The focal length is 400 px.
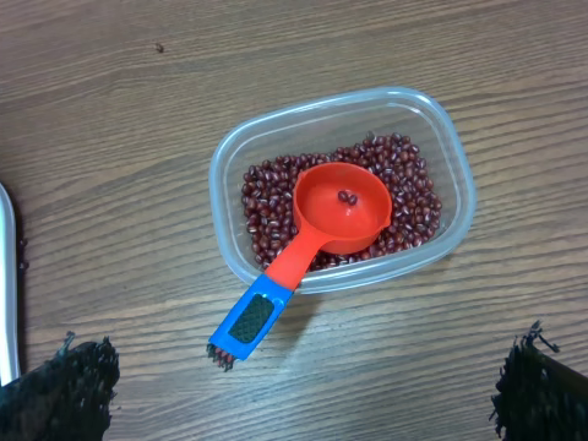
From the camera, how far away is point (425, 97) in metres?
0.248

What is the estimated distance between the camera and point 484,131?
31.8cm

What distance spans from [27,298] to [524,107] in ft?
1.430

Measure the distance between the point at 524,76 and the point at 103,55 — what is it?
1.262ft

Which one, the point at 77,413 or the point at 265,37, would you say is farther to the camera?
the point at 265,37

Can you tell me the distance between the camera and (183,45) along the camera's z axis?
0.377 m

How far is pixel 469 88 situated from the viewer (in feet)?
1.082

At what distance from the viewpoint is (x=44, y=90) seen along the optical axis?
383mm

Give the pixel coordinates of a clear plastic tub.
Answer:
(222, 184)

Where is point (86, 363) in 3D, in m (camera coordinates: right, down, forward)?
(-0.043, 0.030, 0.085)

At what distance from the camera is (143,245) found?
328 millimetres

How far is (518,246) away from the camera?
290mm

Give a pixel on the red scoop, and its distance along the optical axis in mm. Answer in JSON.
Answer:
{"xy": [341, 211], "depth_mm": 281}

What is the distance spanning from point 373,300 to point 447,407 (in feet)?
0.287

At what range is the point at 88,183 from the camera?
1.149 feet

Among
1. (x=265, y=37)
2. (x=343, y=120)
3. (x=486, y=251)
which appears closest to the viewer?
(x=343, y=120)

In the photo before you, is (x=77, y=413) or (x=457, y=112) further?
(x=457, y=112)

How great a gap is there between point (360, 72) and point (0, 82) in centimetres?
34.3

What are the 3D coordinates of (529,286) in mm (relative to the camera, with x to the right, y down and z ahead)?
(173, 48, 282)
